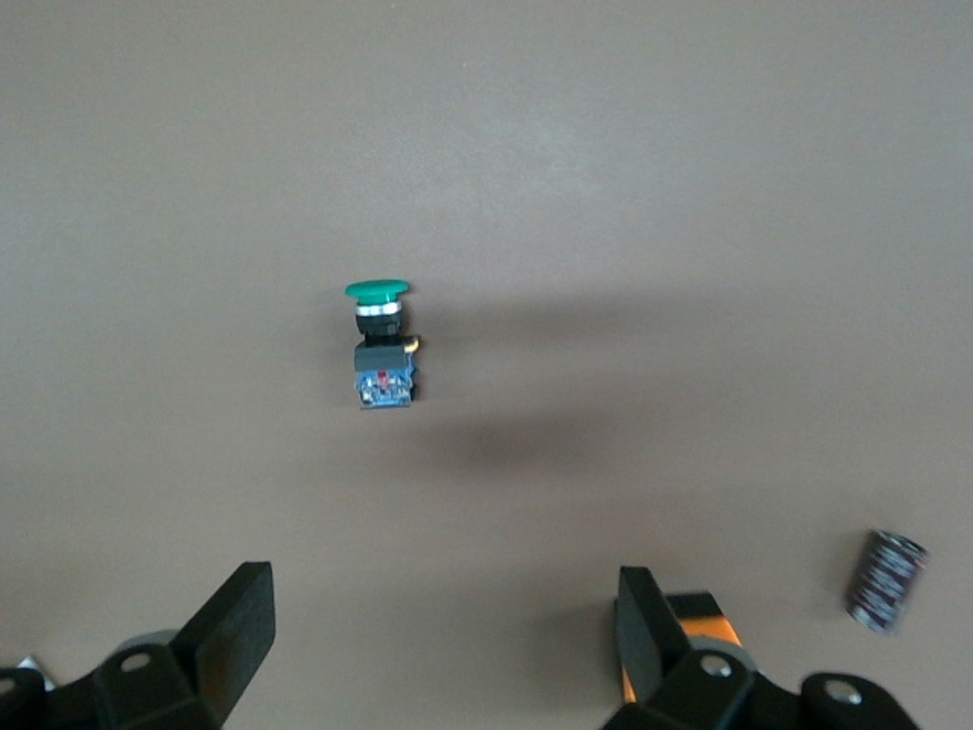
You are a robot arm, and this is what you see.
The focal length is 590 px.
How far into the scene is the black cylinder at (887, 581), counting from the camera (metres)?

0.390 metres

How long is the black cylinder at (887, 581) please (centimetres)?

6.6 centimetres

